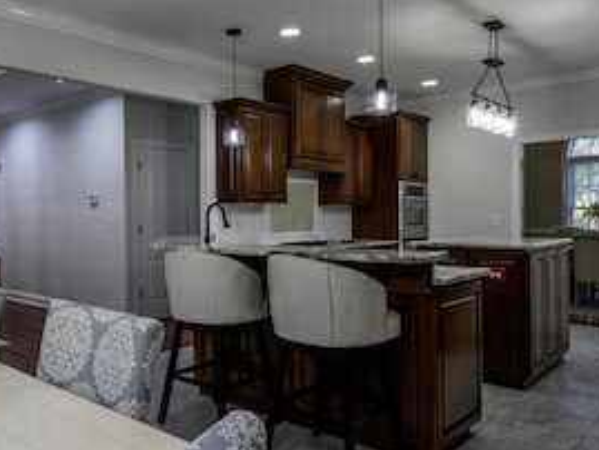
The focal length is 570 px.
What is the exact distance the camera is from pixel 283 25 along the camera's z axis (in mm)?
4276

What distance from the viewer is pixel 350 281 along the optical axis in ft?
8.30

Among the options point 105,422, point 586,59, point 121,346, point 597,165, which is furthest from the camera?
point 597,165

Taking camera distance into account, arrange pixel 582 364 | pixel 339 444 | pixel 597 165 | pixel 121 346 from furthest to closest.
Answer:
pixel 597 165 > pixel 582 364 > pixel 339 444 > pixel 121 346

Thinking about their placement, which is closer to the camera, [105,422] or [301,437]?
[105,422]

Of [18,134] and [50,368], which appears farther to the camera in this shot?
[18,134]

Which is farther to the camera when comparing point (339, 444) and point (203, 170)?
point (203, 170)

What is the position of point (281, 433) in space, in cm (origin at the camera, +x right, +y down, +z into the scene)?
(-13, 111, 310)

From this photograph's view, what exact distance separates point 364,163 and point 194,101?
7.82ft

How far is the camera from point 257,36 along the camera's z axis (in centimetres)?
449

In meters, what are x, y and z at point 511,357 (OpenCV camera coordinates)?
(1.34, 0.88, 4.19)

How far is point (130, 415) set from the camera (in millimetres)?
1445

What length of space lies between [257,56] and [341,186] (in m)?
1.90

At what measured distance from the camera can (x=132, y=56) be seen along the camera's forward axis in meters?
4.28

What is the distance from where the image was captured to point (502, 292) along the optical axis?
417cm

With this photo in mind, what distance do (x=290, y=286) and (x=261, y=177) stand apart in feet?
8.21

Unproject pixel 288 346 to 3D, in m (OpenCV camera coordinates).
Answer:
(-0.09, 0.58, 2.78)

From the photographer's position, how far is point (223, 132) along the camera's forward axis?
4941 millimetres

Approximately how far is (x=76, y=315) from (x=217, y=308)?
1.27 meters

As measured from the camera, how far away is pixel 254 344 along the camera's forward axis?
346 centimetres

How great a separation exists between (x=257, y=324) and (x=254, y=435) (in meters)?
2.45

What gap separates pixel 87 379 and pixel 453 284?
74.0 inches

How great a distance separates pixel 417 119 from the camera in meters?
6.94
